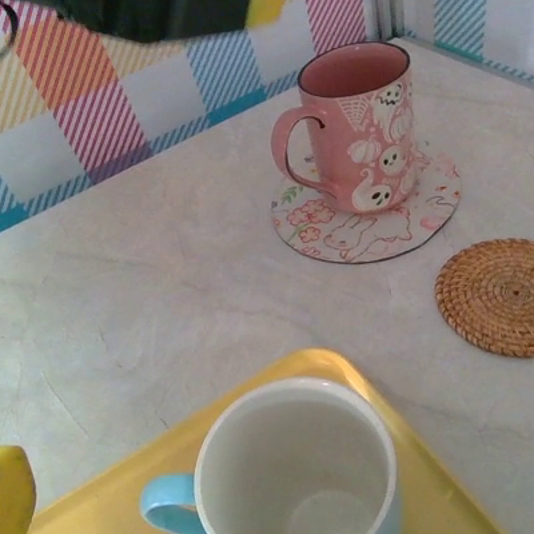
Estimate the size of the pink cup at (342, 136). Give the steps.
Real span: about 13.5 cm
Edges: (336, 48), (348, 211)
Span in pixels = sqrt((348 - 336)^2 + (211 - 48)^2) = 163 px
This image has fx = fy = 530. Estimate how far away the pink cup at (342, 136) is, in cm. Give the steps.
Depth = focal length * real span / span in pixels = 530 * 13.5 / 163 = 43.9 cm
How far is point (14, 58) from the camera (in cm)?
55.0
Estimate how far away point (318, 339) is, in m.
0.384
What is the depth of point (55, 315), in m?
0.465
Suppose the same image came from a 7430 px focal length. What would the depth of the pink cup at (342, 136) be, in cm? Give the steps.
Depth = focal length * real span / span in pixels = 7430 * 13.5 / 163 = 615.4 cm
